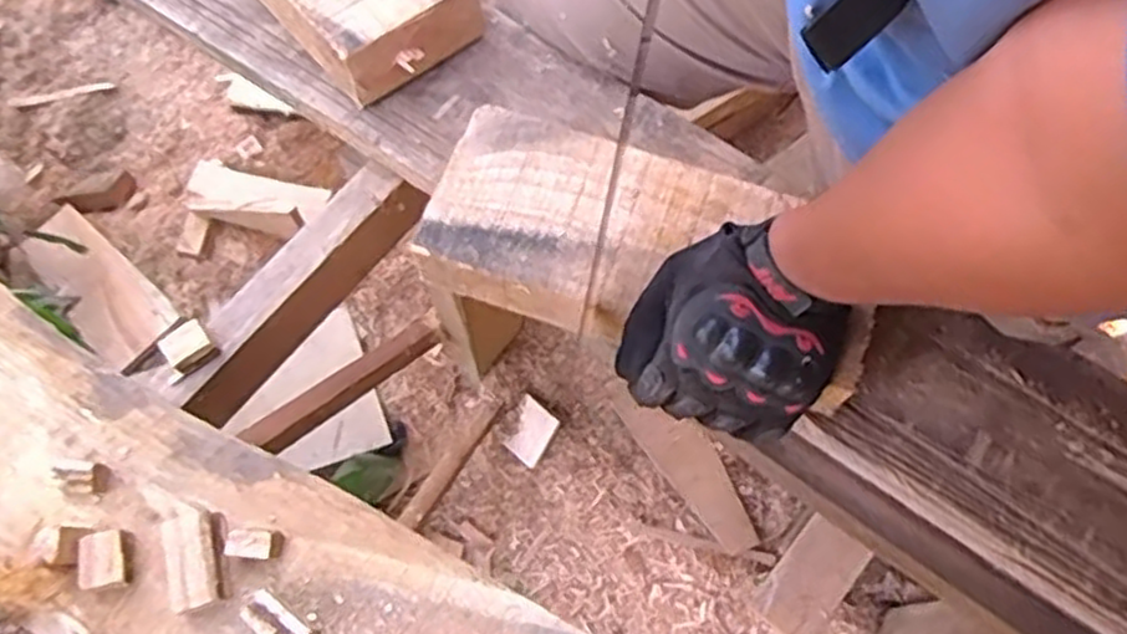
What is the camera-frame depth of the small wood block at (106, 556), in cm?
52.5
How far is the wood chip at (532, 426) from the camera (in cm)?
126.7
